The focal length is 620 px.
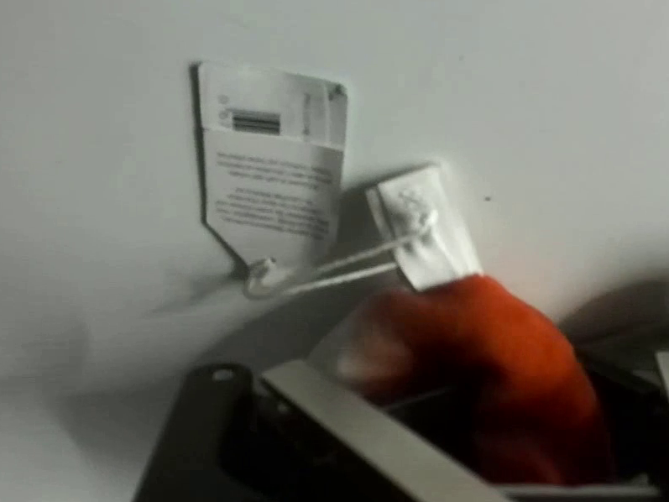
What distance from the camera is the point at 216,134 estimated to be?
159 mm

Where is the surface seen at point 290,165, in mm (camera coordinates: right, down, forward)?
(-11, -22, 160)

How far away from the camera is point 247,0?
140mm

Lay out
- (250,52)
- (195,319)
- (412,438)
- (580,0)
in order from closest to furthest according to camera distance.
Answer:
1. (412,438)
2. (580,0)
3. (250,52)
4. (195,319)

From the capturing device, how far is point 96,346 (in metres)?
0.21

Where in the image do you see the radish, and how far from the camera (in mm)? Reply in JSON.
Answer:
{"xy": [511, 338], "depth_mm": 132}

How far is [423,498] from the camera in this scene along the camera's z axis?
3.27 inches

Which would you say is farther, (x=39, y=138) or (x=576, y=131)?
(x=39, y=138)

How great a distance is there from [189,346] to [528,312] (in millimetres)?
112

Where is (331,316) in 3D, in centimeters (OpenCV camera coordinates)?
(-0.1, 1.9, 18.4)

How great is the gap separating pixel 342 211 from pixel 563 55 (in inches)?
2.58

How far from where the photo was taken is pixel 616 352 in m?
0.15

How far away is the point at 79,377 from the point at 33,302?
0.03 metres

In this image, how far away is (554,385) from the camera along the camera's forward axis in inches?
4.91

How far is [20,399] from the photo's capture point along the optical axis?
0.23m

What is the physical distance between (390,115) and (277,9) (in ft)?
0.11

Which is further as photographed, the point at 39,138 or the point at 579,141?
the point at 39,138

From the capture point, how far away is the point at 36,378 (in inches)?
8.75
